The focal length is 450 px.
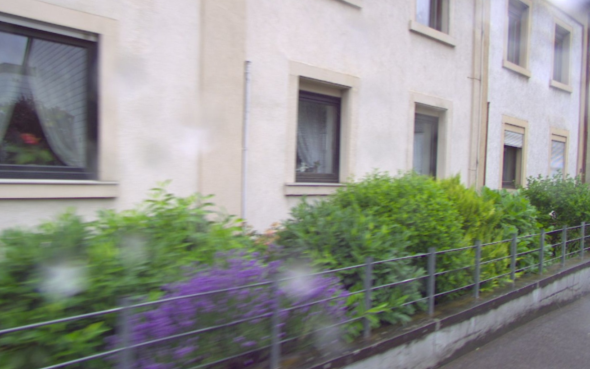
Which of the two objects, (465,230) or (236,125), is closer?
(465,230)

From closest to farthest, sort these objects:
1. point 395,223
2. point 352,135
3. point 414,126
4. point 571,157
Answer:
point 395,223 < point 352,135 < point 414,126 < point 571,157

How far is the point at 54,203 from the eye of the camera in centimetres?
381

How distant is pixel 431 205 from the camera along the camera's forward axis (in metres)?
4.50

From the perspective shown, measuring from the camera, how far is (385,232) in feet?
14.3

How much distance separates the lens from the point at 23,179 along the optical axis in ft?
12.0

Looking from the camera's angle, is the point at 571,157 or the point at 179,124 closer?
the point at 179,124

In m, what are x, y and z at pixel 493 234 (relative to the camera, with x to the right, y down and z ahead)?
(2.37, 0.58, 5.66)

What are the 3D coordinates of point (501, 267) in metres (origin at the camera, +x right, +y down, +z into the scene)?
(2.37, 0.94, 5.47)

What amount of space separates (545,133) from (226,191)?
951 centimetres

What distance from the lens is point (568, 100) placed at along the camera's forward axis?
1280cm

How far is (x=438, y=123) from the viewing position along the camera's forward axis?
8739 millimetres

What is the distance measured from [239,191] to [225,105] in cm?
97

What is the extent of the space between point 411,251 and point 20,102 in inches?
146

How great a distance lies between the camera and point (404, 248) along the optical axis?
427 cm

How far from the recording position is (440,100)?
8.33 metres

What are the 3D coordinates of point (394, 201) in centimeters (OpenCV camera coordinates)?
(98, 16, 459)

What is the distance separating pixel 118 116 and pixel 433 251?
3.27 metres

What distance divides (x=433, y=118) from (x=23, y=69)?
22.5 ft

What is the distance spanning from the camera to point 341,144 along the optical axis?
6747 mm

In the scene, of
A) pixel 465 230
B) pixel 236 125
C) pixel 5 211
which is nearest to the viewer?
pixel 5 211

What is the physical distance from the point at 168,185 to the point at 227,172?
0.74 meters

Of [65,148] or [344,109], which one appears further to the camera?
[344,109]
